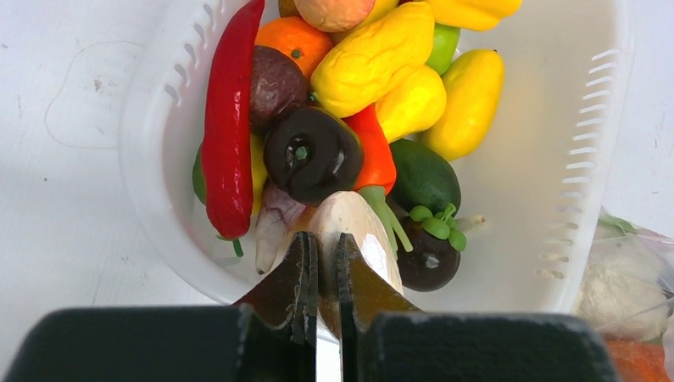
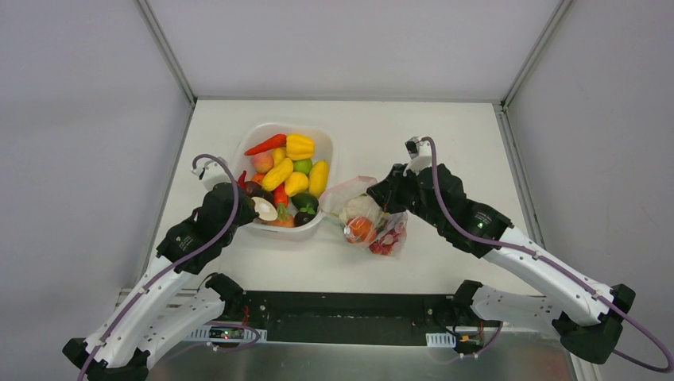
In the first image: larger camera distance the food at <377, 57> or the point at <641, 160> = The point at <641, 160>.
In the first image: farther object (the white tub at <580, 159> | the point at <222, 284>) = The white tub at <580, 159>.
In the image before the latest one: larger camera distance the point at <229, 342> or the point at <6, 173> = The point at <6, 173>.
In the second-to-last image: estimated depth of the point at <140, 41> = 12.2 in.
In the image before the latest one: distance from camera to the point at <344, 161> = 8.4 in.
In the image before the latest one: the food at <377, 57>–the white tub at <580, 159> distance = 6.3 in.
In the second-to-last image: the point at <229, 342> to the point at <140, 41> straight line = 13.7 in.
